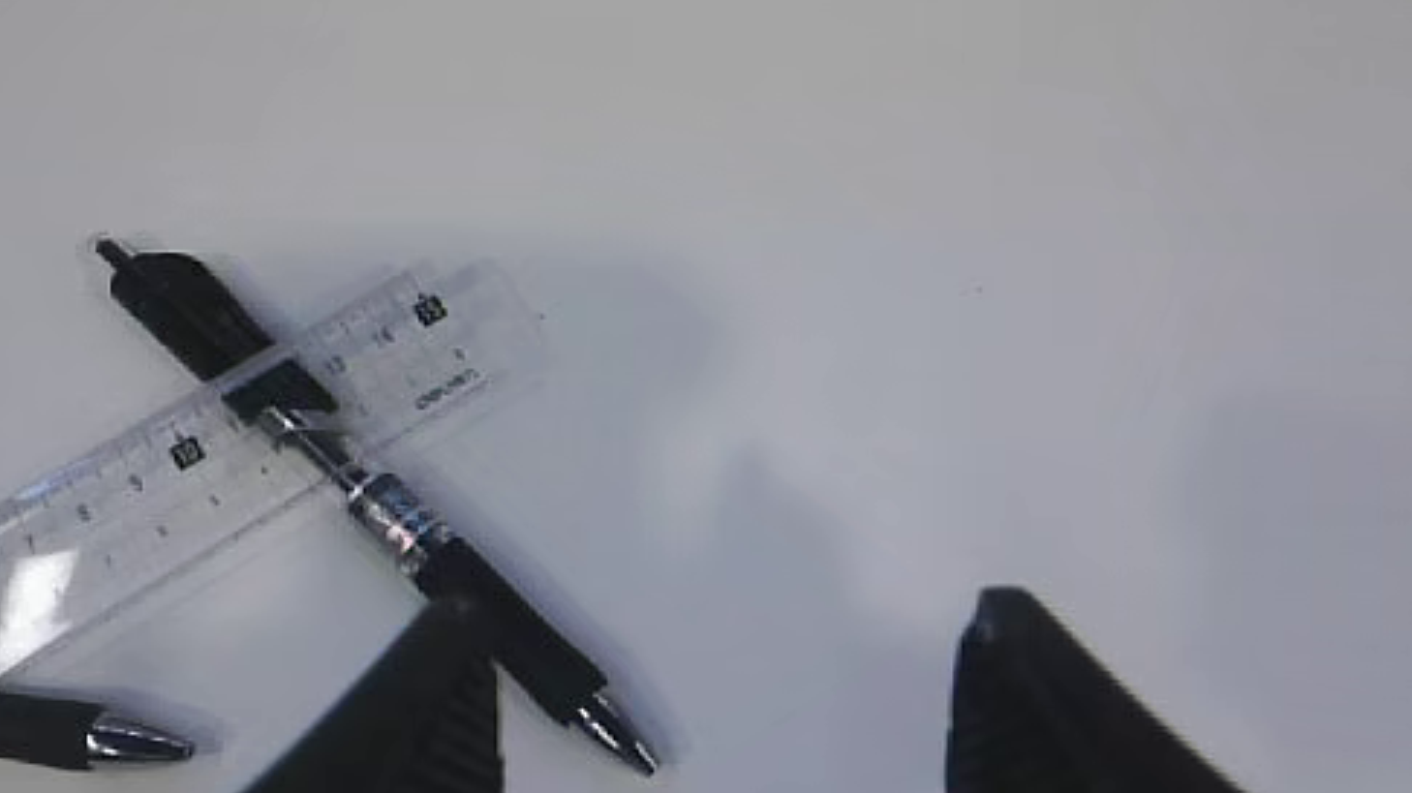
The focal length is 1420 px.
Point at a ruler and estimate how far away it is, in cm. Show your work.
Location: (149, 506)
Edge pixels: (101, 448), (176, 576)
Size in the image = sqrt((176 - 101)^2 + (576 - 448)^2) = 148 px
Physical size: about 2.7 cm
Depth = focal length * physical size / size in the image = 1420 * 2.7 / 148 = 25.9 cm
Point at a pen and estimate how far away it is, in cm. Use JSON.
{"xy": [167, 291], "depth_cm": 27.0}
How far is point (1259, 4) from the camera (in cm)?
30.4
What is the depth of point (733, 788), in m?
0.246
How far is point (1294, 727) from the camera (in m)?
0.249
